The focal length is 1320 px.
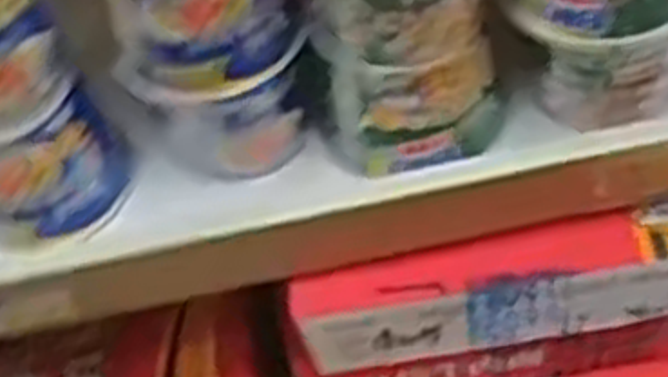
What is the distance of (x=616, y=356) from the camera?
100.2cm

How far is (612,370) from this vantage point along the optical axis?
3.305 ft

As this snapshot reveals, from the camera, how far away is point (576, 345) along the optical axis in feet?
3.271

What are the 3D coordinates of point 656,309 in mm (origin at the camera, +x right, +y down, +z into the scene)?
(238, 89, 960)

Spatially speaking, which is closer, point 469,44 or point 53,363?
point 469,44

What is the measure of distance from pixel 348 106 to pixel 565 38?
0.531 feet

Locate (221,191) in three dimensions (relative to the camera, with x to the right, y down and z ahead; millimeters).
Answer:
(-83, 2, 991)

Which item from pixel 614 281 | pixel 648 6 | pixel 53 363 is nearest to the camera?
pixel 648 6

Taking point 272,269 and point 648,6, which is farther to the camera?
point 272,269

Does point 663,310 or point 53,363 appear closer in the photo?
point 663,310

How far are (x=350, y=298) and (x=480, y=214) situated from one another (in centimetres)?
10.9

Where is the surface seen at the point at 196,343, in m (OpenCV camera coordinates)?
(-0.113, 0.128, 1.105)

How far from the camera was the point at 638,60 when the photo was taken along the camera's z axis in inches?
34.58

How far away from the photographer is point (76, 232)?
0.981 metres

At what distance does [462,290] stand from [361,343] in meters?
0.087

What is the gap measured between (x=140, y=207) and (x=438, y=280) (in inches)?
9.41

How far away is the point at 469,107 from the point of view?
3.031 feet

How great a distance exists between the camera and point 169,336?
3.540 ft

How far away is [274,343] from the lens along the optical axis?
1.133 m

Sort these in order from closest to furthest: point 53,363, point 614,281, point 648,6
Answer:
point 648,6
point 614,281
point 53,363

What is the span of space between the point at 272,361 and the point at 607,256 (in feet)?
1.136

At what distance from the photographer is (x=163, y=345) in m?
1.079

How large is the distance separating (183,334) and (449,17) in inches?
15.99
